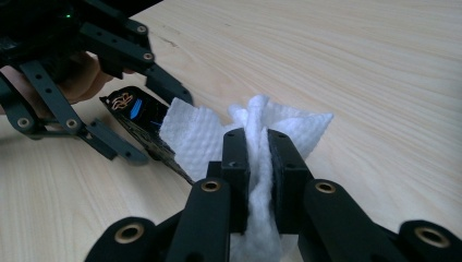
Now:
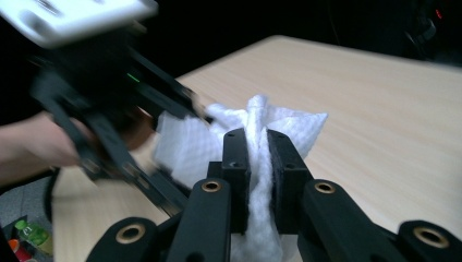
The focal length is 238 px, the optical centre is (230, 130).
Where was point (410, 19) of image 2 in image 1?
out of view
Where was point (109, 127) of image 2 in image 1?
moved
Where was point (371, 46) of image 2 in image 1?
out of view
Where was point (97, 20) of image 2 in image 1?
out of view
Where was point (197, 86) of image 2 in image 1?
[156, 18]
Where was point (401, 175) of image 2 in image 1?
[390, 90]
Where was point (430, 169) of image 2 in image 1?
[425, 80]
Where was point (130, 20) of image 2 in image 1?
out of view
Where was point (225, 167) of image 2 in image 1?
on the gripper
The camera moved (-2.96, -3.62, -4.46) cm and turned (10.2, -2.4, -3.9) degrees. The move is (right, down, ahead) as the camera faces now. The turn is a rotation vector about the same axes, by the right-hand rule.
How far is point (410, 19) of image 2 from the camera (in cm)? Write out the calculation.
In image 1: out of view, so can't triangulate
Depth by eye ≈ 138.1 cm
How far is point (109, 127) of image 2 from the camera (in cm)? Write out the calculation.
In image 1: it moved, so can't triangulate
Depth by eye ≈ 15.2 cm
